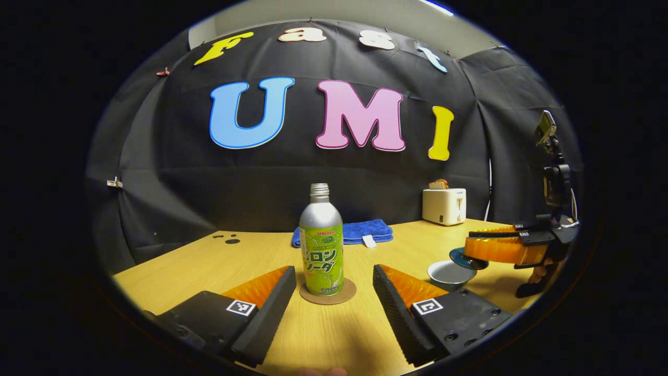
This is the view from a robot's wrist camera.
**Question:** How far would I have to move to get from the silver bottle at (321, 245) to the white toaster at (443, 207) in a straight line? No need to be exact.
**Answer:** That's roughly 0.61 meters.

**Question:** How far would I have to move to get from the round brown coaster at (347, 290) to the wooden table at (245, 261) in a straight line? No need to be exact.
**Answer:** That's roughly 0.26 meters.

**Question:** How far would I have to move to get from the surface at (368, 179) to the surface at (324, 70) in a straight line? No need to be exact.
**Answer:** That's roughly 0.52 meters.

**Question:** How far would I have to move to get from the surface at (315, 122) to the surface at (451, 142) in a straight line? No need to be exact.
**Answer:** That's roughly 0.63 meters.

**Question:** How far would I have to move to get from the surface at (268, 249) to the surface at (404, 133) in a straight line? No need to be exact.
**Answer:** That's roughly 0.68 meters.

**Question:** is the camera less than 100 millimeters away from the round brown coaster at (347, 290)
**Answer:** No

